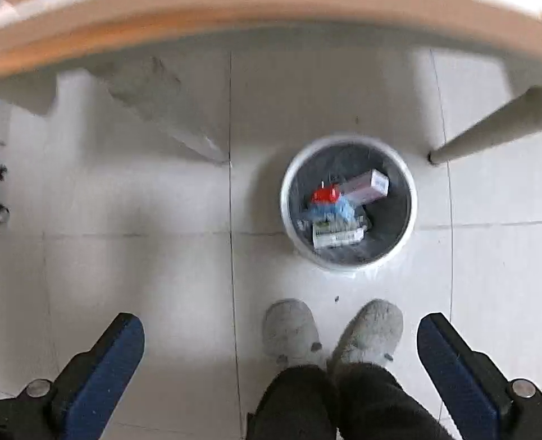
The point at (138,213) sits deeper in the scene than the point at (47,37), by 701 millimeters.
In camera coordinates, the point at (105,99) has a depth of 876 millimeters.
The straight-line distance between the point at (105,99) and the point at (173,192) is 362 millimeters.
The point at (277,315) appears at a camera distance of 781 millimeters.
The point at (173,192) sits 855 millimeters from the camera.
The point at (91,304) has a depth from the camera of 852 millimeters.
